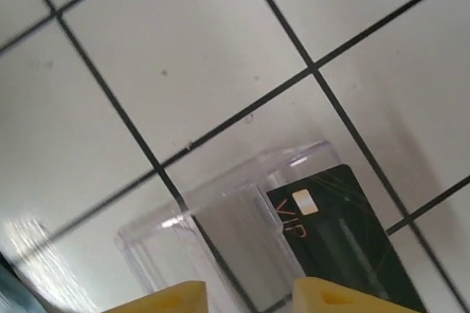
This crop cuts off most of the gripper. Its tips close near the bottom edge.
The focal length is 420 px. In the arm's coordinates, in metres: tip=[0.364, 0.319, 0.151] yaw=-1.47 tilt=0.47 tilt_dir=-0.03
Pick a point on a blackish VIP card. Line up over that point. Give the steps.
Blackish VIP card: at (337, 238)
Where the gripper would land: (231, 211)
Error right in the picture ≈ 0.043 m
Error up in the picture ≈ -0.005 m
Picture right, in the arm's axes = (cos(yaw), sin(yaw)) = (cos(-1.47), sin(-1.47)) = (0.101, -0.995)
Picture up, in the arm's axes = (-sin(yaw), cos(yaw)) = (0.995, 0.101)
Move = error right × picture right + error up × picture up = 0.043 × (0.101, -0.995) + (-0.005) × (0.995, 0.101) = (-0.001, -0.043) m
Goal = tip + move = (0.364, 0.319) + (-0.001, -0.043) = (0.363, 0.276) m
Length of the move = √((-0.001)² + (-0.043)²) = 0.043 m
Lined up before moving (within 0.02 m)? 0.043 ≥ 0.02, so no
